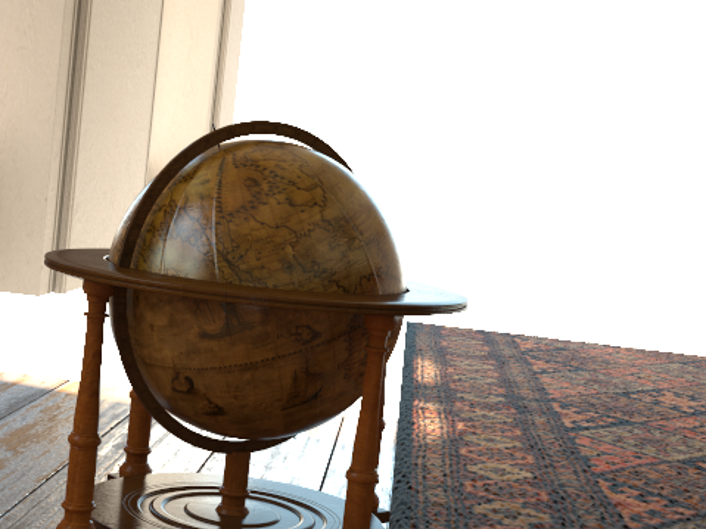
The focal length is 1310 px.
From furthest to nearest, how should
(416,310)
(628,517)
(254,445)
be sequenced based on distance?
1. (628,517)
2. (254,445)
3. (416,310)

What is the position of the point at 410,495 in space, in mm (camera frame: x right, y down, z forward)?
(236, 957, 5403)

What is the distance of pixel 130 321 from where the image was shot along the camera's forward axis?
3668 mm

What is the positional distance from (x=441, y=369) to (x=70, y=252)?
5.63m

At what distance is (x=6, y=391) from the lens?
6729mm

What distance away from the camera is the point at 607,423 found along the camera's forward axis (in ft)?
25.5

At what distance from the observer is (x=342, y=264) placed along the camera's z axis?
3604mm

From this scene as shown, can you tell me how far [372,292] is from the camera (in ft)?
12.0

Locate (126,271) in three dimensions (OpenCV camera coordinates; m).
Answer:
(-0.61, 0.02, 3.50)

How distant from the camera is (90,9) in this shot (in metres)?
11.4

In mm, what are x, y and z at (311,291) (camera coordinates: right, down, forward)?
(-113, 72, 3546)

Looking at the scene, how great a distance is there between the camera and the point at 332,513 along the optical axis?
412 cm

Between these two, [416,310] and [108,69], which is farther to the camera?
[108,69]

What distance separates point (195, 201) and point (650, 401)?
232 inches

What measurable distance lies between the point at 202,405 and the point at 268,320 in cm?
35

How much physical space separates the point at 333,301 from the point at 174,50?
52.4 feet

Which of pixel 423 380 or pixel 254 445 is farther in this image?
pixel 423 380

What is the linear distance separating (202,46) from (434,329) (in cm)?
839

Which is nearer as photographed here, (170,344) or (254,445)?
(170,344)

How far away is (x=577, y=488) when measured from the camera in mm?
5917

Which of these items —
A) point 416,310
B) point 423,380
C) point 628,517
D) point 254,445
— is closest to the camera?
point 416,310

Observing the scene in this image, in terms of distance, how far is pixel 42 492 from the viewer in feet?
15.9

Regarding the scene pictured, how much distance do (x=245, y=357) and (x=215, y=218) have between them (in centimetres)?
39
